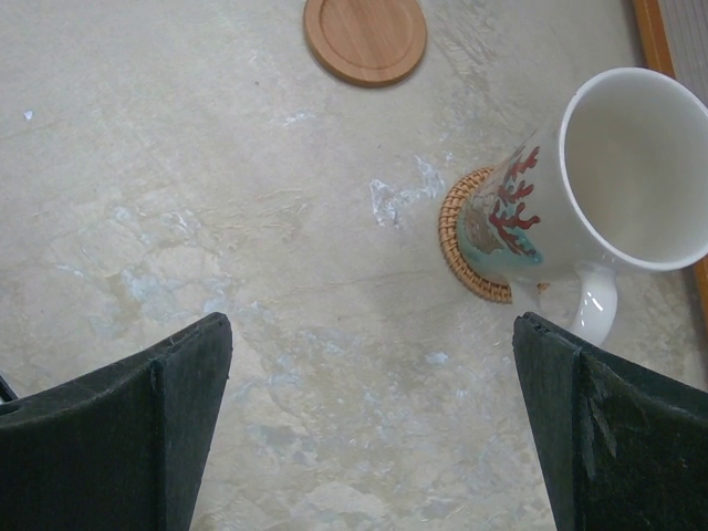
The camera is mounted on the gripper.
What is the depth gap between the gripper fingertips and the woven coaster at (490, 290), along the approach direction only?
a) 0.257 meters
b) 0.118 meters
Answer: b
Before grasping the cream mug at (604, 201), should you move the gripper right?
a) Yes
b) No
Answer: a
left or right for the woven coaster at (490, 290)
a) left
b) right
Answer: b
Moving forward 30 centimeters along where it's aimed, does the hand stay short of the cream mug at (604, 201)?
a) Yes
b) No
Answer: b
